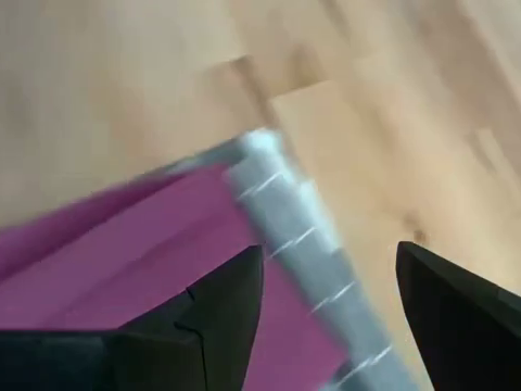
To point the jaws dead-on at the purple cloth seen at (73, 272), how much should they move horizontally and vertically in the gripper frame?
left 11.4 centimetres, down 2.9 centimetres
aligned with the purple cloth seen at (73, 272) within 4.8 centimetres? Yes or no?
no
